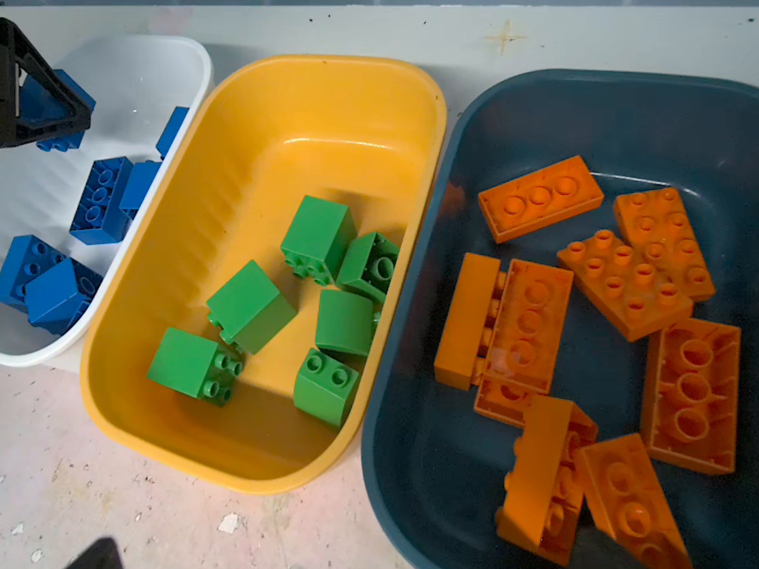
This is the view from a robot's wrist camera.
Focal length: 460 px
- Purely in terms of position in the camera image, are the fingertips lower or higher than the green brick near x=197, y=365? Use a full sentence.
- In the camera image, the fingertips appear lower than the green brick near x=197, y=365.
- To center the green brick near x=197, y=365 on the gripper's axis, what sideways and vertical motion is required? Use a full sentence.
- Move the gripper 81 millimeters to the left and 68 millimeters down.
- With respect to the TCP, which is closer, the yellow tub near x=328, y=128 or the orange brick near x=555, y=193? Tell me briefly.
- The orange brick — that one's closer.
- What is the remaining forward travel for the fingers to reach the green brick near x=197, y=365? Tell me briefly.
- Approx. 161 millimeters.
